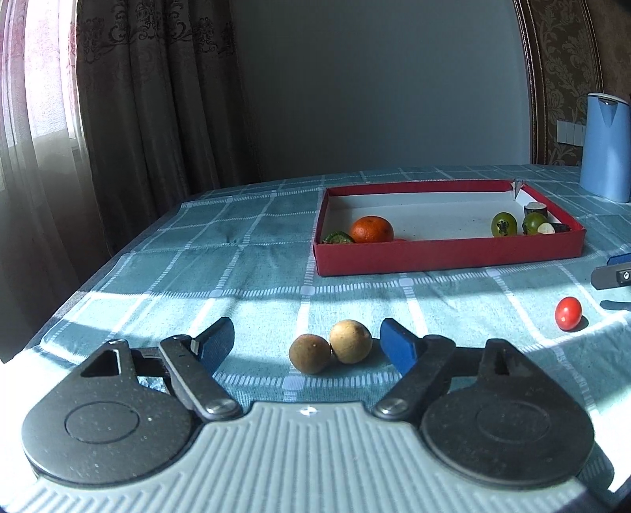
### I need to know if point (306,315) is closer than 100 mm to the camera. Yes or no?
no

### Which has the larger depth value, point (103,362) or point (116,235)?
That's point (116,235).

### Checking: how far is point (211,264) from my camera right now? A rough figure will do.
Approximately 329 mm.

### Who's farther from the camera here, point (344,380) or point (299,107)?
Looks like point (299,107).

